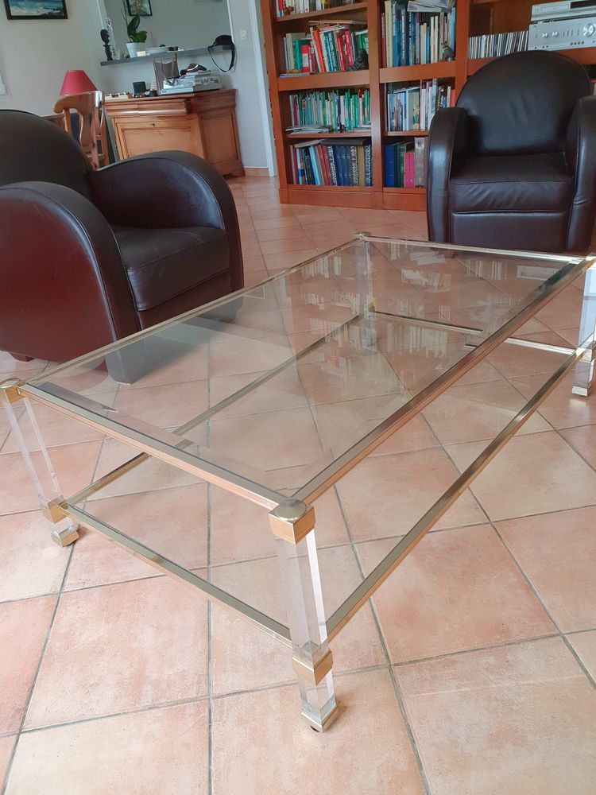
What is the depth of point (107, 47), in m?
7.221
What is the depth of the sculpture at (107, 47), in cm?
726.6
